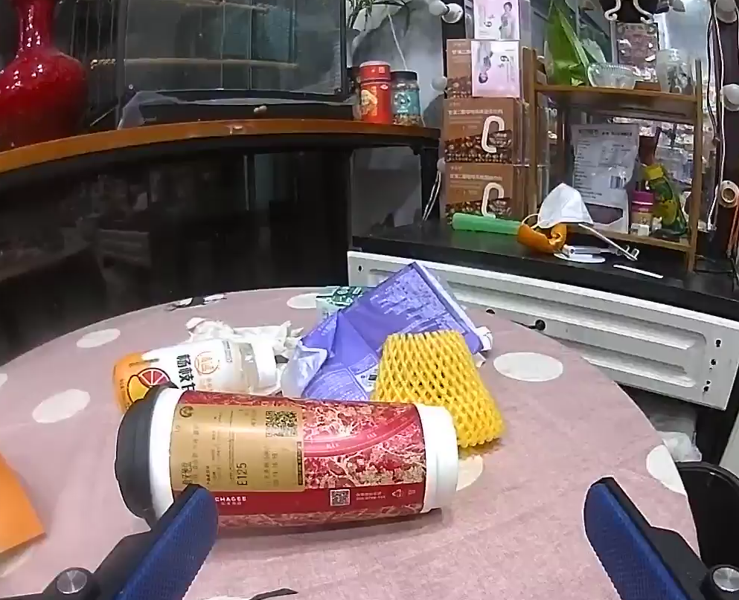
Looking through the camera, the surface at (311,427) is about 0.23 metres away.
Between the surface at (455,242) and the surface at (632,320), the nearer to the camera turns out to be the surface at (632,320).
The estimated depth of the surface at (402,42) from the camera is 1.23 metres.
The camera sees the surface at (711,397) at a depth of 0.56 metres.
